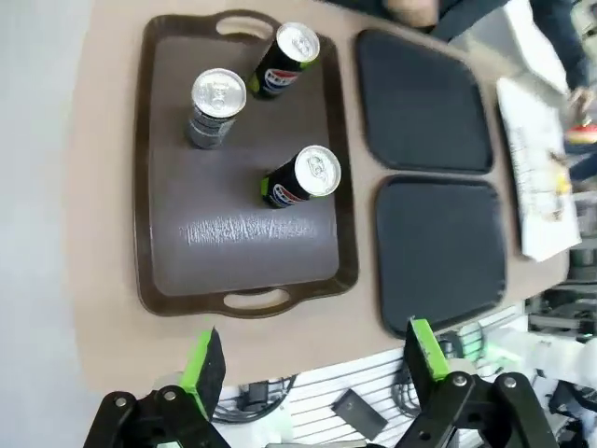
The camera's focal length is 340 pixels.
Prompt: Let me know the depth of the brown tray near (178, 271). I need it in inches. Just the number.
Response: 15.3

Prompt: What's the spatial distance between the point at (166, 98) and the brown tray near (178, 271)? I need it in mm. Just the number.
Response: 219

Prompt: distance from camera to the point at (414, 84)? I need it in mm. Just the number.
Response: 555

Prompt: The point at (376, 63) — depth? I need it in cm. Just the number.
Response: 51.8

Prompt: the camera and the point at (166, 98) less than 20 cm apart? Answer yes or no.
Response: No.

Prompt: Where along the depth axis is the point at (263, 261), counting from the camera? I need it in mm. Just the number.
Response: 432

